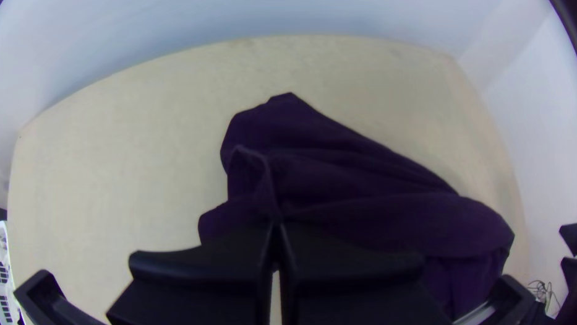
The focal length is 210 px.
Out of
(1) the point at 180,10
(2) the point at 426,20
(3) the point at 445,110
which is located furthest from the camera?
(2) the point at 426,20

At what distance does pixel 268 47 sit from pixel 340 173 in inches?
9.09

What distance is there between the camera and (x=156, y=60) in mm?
275

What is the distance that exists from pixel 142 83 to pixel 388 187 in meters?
0.37

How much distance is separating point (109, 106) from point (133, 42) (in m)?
0.12

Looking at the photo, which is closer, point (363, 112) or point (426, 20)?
point (363, 112)

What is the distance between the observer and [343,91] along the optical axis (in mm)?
291

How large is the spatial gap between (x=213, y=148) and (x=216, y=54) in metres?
0.17

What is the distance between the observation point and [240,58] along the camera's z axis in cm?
29.2

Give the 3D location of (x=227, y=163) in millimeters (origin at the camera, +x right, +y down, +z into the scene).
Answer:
(-65, 1, 225)

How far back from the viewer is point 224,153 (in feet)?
0.75

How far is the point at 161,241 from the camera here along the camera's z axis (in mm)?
184

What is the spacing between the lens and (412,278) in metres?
0.04

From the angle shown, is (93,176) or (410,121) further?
(410,121)

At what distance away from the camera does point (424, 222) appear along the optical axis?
0.22m

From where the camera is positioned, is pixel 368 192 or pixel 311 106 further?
pixel 311 106

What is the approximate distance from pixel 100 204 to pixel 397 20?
0.67m

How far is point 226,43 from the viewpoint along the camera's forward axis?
30.4 cm

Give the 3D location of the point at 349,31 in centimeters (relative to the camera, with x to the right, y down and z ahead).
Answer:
(14.0, -28.9, 39.5)

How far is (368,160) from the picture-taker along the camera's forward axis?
23.6 cm

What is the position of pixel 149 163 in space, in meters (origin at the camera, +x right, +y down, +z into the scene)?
(-0.163, 0.001, 0.213)

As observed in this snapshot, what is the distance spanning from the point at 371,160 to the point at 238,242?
0.21 m

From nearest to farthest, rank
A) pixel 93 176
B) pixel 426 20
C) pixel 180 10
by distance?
pixel 93 176 → pixel 180 10 → pixel 426 20
